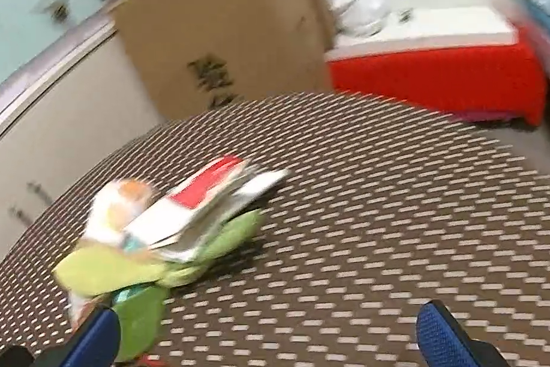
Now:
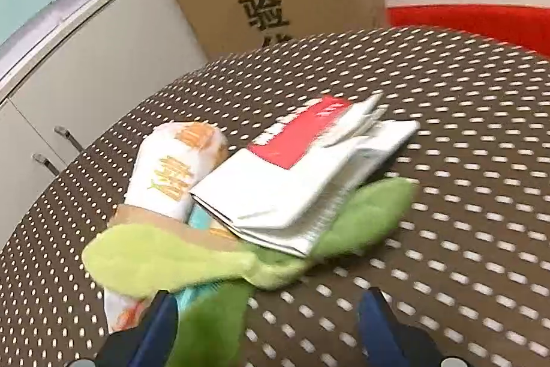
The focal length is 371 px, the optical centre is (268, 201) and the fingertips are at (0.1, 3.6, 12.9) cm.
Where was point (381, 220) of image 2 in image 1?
[236, 239]
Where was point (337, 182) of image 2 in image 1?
[214, 216]
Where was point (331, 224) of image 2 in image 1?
[208, 243]
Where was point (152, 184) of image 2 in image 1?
[103, 223]
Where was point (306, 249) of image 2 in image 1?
[190, 259]
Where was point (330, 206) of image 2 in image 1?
[208, 232]
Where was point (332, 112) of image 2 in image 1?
[226, 168]
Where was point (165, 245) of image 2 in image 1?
[109, 262]
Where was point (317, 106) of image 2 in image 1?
[217, 164]
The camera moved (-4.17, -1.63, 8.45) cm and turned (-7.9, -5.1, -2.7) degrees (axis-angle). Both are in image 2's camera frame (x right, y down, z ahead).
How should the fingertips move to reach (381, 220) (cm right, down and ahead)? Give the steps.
Same point in image 1: (236, 239)
Lens distortion: small
Corrected for the turn = (236, 239) rotated by (7.9, 5.1, 2.7) degrees = (269, 187)
Disparity in x = 269 - 381 = -112 px
Pixels from centre = 269 - 268 = 1 px
Depth = (focal length * move right - pixels from centre * move ahead) / disparity = (371 * (-4.17) - 1 * 8.45) / (-112) = (-1547.07 - 8.45) / (-112) = -1555.52 / (-112) = 13.9 cm
Right of the camera = (x - centre x) * depth / focal length = (381 - 268) * 13.9 / 371 = 4.2 cm
Down from the camera = (y - centre y) * depth / focal length = (220 - 201) * 13.9 / 371 = 0.7 cm
From the fingertips = (right, down, depth) - fingertips = (4.2, 0.7, 13.9) - (0.1, 3.6, 12.9) = (4.1, -2.9, 1.0) cm
If I closed now, would that point be between the fingertips? no
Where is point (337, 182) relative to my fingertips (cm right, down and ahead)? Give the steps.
Same point in image 1: (214, 216)
Lens distortion: small
Corrected for the turn = (214, 216) rotated by (7.9, 5.1, 2.7) degrees = (248, 163)
Disparity in x = 248 - 337 = -89 px
Pixels from centre = 248 - 268 = -20 px
Depth = (focal length * move right - pixels from centre * move ahead) / disparity = (371 * (-4.17) - (-20) * 8.45) / (-89) = (-1547.07 - (-169)) / (-89) = -1378.07 / (-89) = 15.5 cm
Right of the camera = (x - centre x) * depth / focal length = (337 - 268) * 15.5 / 371 = 2.9 cm
Down from the camera = (y - centre y) * depth / focal length = (182 - 201) * 15.5 / 371 = -0.8 cm
From the fingertips = (right, down, depth) - fingertips = (2.9, -0.8, 15.5) - (0.1, 3.6, 12.9) = (2.8, -4.4, 2.6) cm
If I closed now, would that point be between the fingertips? no
